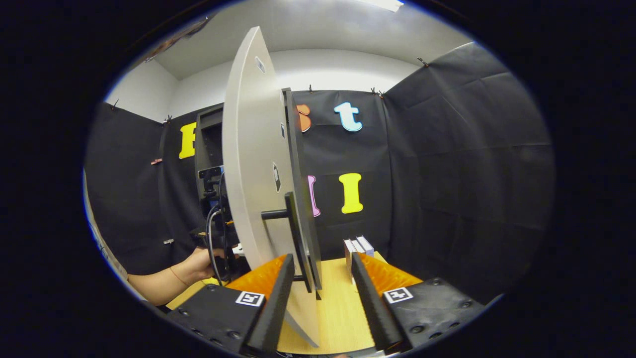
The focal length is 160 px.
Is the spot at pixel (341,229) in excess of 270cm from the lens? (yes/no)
no
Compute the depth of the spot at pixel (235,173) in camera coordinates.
11.2cm
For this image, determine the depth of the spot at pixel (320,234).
105.8cm
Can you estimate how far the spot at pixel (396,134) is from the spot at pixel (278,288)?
123.4cm
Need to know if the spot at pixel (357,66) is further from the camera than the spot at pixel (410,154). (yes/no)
yes
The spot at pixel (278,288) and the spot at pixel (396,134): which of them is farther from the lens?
the spot at pixel (396,134)
